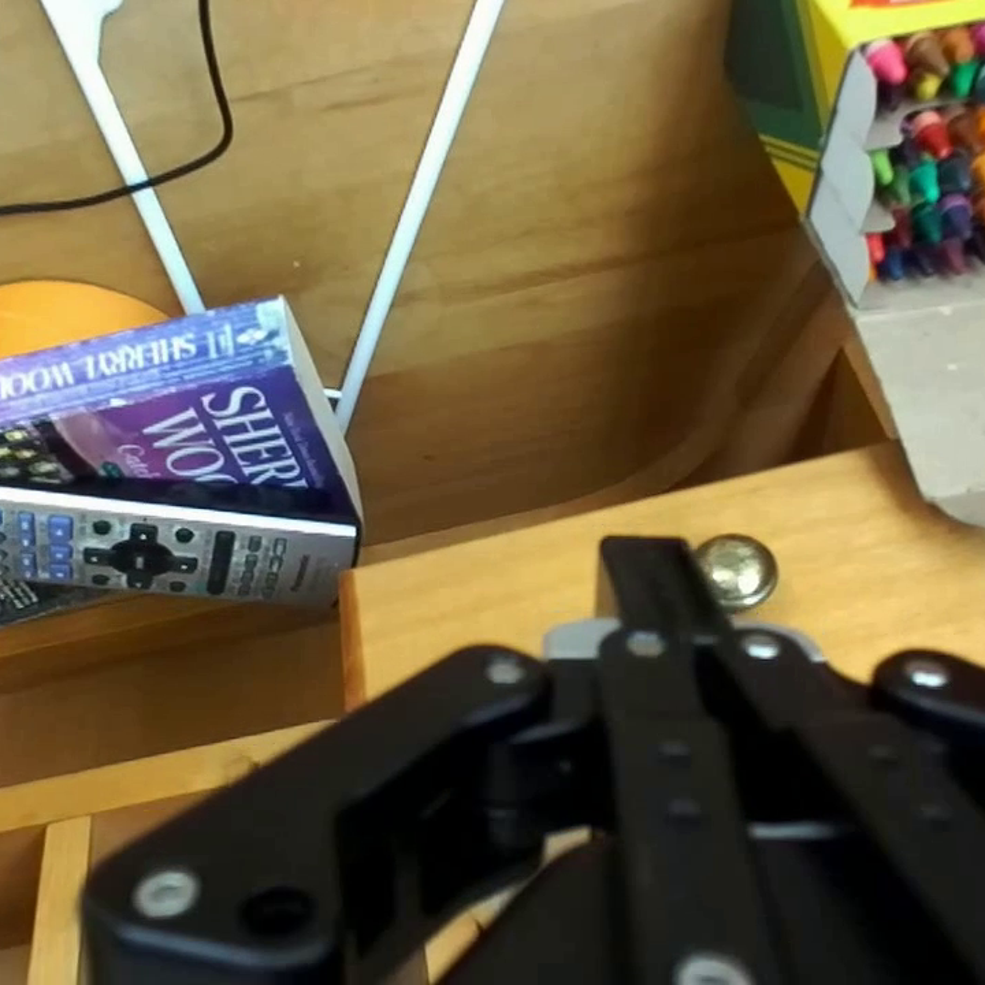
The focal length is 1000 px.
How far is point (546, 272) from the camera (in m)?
0.41
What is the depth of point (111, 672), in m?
0.57
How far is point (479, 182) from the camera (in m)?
0.37
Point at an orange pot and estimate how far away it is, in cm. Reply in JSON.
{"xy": [34, 323], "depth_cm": 36.9}
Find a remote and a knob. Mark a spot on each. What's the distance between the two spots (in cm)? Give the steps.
Remote: at (52, 534), depth ~ 34.3 cm
Knob: at (736, 572), depth ~ 25.2 cm
Gap in the image plane ~ 20.9 cm
Depth gap = 34.3 - 25.2 = 9.1 cm
Distance = sqrt(gap in the image plane**2 + depth gap**2) = sqrt(20.9**2 + 9.1**2) = 22.8 cm
